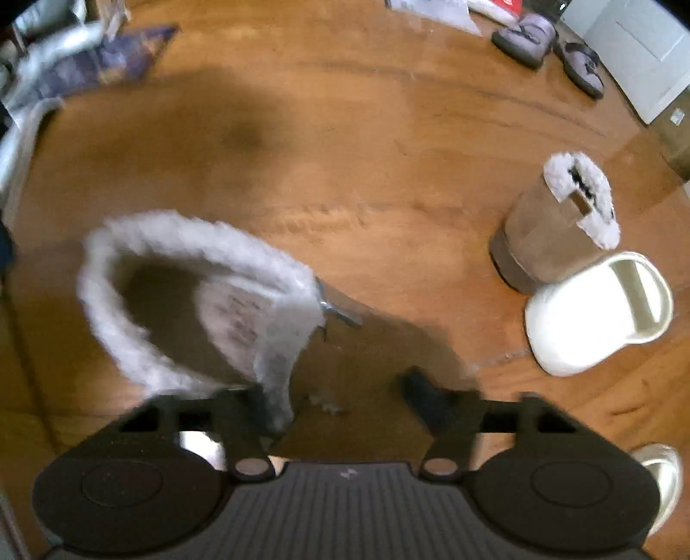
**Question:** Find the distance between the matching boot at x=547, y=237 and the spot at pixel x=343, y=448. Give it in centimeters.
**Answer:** About 22 centimeters.

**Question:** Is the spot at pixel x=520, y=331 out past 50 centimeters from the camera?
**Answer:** No.

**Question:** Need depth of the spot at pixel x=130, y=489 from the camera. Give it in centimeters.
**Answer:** Estimated at 4 centimeters.

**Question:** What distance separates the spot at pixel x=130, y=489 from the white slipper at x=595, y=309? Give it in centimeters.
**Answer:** Estimated: 36 centimeters.

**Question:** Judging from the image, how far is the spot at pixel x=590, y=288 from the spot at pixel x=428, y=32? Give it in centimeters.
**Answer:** Somewhere around 46 centimeters.

